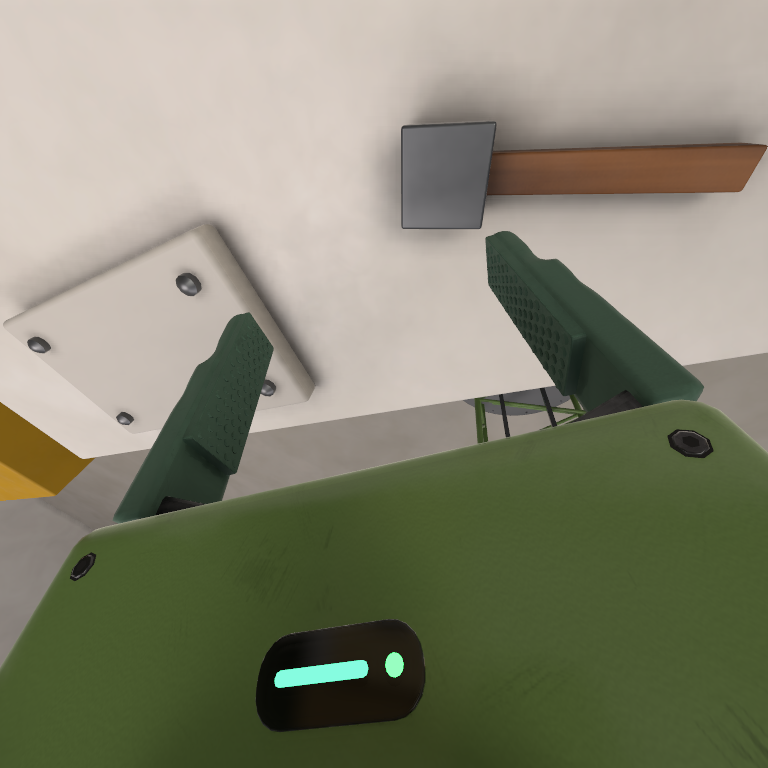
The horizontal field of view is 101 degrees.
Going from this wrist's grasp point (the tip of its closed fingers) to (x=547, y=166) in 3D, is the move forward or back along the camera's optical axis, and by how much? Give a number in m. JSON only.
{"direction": "forward", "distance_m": 0.082}

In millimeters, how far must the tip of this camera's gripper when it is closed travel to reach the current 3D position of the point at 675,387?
109

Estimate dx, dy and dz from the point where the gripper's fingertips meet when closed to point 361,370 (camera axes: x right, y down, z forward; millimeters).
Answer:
(-22, 21, 262)

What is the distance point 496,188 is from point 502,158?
0.02 metres

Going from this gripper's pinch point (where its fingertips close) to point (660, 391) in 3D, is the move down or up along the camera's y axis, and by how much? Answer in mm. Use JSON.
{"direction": "down", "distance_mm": 39}

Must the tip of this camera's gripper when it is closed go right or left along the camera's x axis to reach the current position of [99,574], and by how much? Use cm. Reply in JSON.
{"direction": "left", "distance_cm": 4.0}

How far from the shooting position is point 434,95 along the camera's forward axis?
228 millimetres

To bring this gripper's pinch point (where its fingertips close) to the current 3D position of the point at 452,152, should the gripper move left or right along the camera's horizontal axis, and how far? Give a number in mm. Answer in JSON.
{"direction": "right", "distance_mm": 52}

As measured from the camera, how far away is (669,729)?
2.6 centimetres

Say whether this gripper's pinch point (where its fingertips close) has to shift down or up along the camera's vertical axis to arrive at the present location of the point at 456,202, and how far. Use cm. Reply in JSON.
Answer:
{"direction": "up", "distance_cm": 9.1}

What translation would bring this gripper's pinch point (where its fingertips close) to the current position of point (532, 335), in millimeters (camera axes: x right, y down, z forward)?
(55, 22, -39)

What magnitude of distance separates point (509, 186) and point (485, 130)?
48mm

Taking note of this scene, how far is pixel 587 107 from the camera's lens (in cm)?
21.9

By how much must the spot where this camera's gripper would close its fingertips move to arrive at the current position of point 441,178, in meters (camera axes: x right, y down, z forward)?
(0.046, -0.103, 0.076)

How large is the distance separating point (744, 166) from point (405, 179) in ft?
0.72

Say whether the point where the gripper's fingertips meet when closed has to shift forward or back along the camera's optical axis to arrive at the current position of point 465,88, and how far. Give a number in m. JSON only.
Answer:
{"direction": "forward", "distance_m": 0.082}

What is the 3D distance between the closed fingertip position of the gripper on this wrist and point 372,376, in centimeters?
26.7

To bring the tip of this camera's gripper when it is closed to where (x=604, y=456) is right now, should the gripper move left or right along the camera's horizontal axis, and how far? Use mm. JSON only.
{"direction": "right", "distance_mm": 36}

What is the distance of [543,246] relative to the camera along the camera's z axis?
27.9cm

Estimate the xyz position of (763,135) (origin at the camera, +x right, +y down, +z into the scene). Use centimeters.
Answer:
(25.6, -16.8, 21.4)
